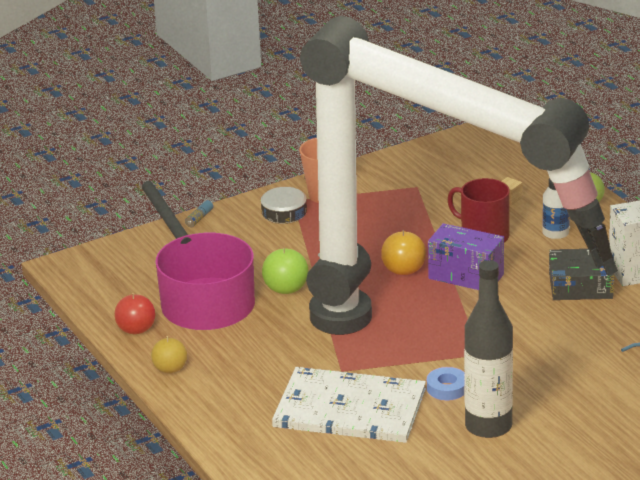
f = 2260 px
Prompt: What is the direct line distance between point (x=139, y=205) and point (x=320, y=265)? (in meters)
Response: roughly 1.9 m

Prompt: camera to the box at (x=577, y=276) distance pls
(in meters)
Response: roughly 3.9 m

Prompt: Which is more close to camera, the bottle at (x=488, y=360) or point (x=171, y=199)?
Response: the bottle at (x=488, y=360)

Prompt: How much is the distance from the box at (x=577, y=276) to the pot at (x=202, y=274)? (in meters)
Response: roughly 0.7 m

Prompt: Farther one, point (x=33, y=392) or point (x=362, y=47)?
Response: point (x=33, y=392)

Prompt: Tell me the distance from the viewpoint to the pot at (x=202, y=274). (in meters)
Response: roughly 4.0 m

Prompt: Camera-to-point (x=633, y=241) range? (in meters)
Response: roughly 3.9 m

